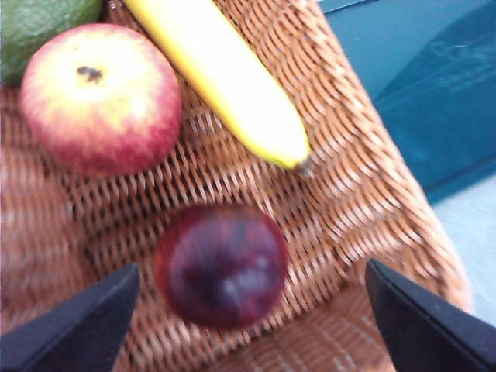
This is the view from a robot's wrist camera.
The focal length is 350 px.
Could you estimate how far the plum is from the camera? 14.3 centimeters from the camera.
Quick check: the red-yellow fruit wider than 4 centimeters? yes
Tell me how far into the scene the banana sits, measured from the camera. I'd say 18.6 centimeters.
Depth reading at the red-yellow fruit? It's 14.7 centimeters away.
